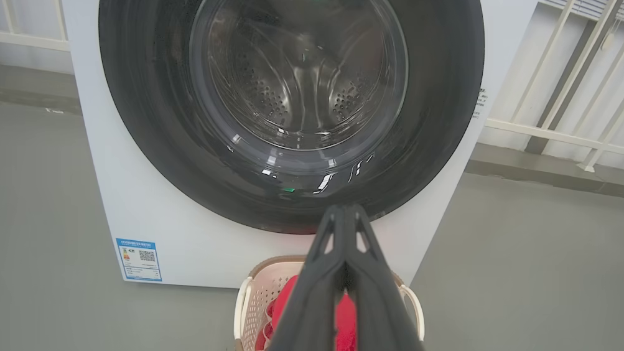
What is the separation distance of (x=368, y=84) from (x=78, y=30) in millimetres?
389

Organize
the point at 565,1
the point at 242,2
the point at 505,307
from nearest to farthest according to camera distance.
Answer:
1. the point at 242,2
2. the point at 505,307
3. the point at 565,1

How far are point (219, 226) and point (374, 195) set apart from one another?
0.914 ft

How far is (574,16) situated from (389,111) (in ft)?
4.27

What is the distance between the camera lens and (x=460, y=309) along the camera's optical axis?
717 millimetres

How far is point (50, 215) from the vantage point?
0.71 m

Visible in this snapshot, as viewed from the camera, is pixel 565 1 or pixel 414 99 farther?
pixel 565 1

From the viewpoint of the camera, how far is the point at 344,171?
524mm

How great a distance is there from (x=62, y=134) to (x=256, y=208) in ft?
2.73

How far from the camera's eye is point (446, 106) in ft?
1.44

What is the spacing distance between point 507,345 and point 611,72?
1334 mm

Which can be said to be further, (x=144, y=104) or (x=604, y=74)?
(x=604, y=74)

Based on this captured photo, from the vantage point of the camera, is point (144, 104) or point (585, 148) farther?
point (585, 148)

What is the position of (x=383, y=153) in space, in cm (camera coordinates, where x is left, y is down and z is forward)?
(-12.2, -3.7, 50.5)

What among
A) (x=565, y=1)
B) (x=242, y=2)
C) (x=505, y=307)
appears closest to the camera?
(x=242, y=2)

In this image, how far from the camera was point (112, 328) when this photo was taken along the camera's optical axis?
0.53m

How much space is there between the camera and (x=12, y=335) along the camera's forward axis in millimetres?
484

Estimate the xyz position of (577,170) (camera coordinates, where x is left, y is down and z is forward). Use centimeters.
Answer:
(-137.5, -2.7, 141.3)

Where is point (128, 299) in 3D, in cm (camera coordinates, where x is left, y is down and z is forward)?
(33.9, 23.0, 58.2)

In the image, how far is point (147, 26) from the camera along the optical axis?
38.5 centimetres

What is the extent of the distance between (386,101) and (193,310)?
0.52 meters

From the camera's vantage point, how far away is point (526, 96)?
1.29 meters

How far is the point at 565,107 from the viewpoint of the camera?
1304 millimetres
